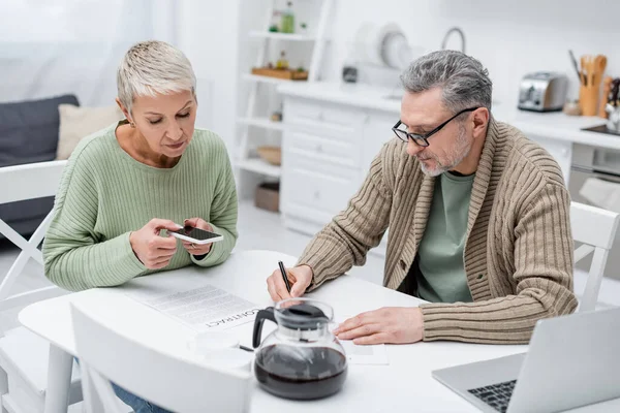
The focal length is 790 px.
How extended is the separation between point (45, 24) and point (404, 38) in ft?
7.11

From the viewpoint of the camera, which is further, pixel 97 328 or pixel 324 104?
pixel 324 104

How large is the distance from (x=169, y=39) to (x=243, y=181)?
42.0 inches

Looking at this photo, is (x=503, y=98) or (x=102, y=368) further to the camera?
(x=503, y=98)

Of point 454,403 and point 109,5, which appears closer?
point 454,403

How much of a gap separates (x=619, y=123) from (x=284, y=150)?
6.44ft

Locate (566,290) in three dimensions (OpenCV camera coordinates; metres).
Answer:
(0.54, 0.18, 1.65)

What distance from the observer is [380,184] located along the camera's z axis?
206 centimetres

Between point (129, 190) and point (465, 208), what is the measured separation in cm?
83

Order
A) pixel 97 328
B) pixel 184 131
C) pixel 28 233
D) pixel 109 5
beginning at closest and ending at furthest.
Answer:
pixel 97 328 → pixel 184 131 → pixel 28 233 → pixel 109 5

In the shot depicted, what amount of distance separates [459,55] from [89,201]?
93 cm

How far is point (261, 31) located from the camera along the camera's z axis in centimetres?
524

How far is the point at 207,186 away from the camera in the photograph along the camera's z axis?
204 centimetres

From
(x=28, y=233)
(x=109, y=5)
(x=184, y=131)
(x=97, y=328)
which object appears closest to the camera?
(x=97, y=328)

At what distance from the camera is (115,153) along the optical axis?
6.22ft

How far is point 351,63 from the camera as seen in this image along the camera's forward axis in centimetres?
480

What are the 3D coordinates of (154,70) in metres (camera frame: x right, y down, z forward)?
(-0.36, -0.31, 1.82)

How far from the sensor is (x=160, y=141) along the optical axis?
6.10ft

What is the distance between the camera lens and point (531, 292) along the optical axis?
64.5 inches

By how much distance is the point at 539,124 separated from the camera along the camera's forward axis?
3553mm

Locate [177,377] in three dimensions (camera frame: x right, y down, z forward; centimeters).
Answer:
(-19, 24, 112)

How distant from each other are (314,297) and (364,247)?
1.02 feet

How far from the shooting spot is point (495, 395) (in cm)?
136
